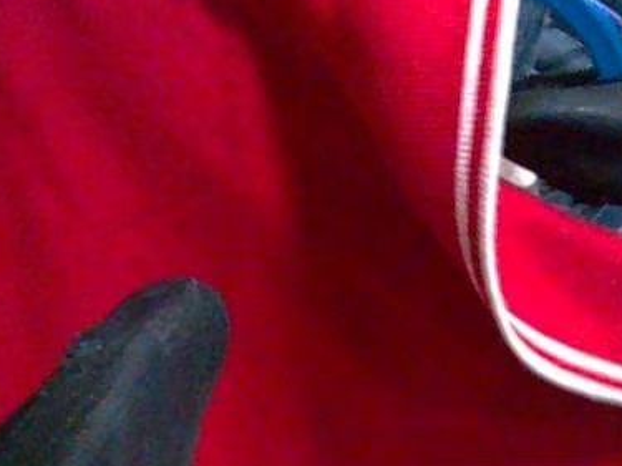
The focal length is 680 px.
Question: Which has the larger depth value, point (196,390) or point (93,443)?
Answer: point (196,390)

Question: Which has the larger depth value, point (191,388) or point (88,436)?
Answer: point (191,388)

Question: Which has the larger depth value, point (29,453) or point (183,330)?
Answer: point (183,330)

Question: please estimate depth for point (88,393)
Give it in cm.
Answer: 6.8 cm

